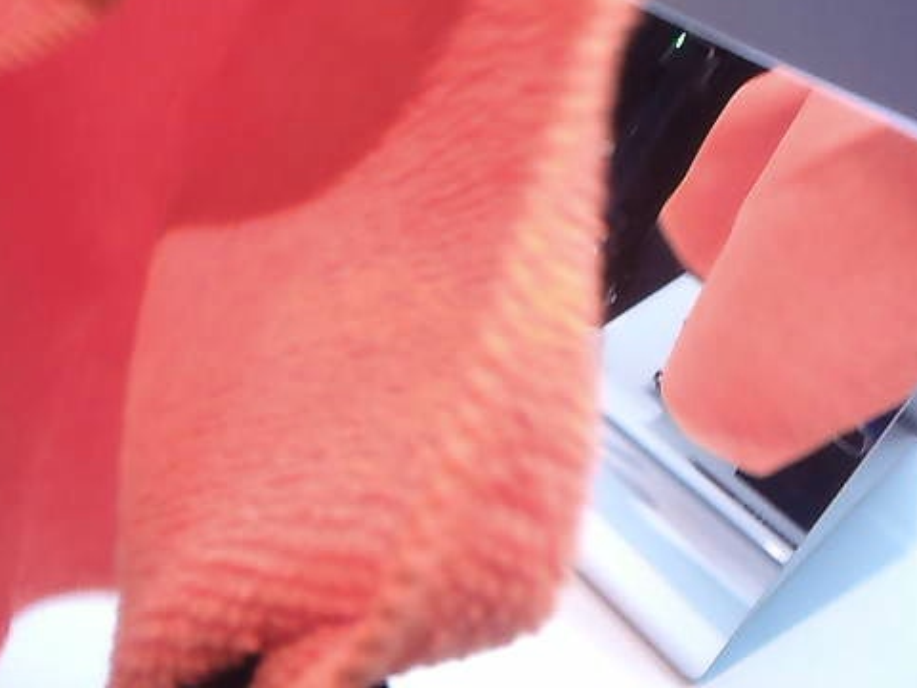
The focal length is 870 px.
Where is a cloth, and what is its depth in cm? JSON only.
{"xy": [835, 234], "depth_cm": 30.3}
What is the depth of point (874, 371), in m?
0.298
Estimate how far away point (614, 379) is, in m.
0.372
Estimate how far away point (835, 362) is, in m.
0.306
